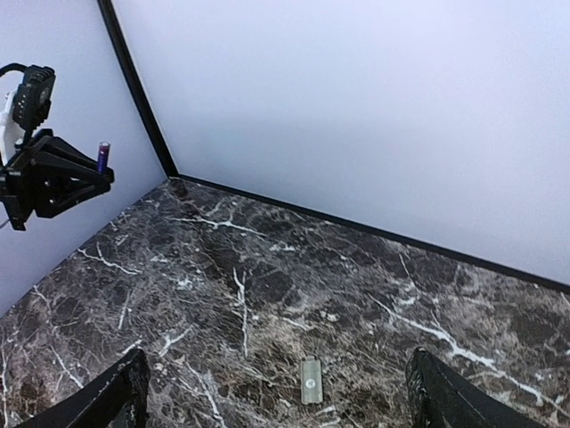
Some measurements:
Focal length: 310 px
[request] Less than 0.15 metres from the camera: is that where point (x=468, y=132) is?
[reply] No
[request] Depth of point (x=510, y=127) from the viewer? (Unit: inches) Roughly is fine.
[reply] ~11 inches
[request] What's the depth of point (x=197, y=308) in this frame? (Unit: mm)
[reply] ~455 millimetres
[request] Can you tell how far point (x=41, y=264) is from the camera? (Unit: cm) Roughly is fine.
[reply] ~65 centimetres
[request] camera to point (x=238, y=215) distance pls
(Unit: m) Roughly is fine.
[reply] ~0.63 metres
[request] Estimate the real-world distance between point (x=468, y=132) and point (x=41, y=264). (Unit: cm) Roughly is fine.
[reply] ~97 centimetres
